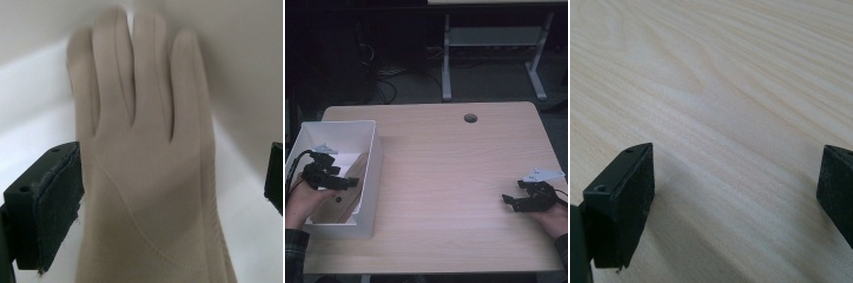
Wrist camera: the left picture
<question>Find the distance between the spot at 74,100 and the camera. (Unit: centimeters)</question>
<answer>17.9</answer>
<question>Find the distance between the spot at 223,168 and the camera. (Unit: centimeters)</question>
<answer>18.0</answer>
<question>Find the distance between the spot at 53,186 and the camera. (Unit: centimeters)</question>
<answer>7.5</answer>
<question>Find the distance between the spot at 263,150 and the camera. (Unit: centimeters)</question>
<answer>17.4</answer>
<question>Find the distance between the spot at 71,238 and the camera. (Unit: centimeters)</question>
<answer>15.7</answer>
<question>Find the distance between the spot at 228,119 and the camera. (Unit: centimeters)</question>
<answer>18.5</answer>
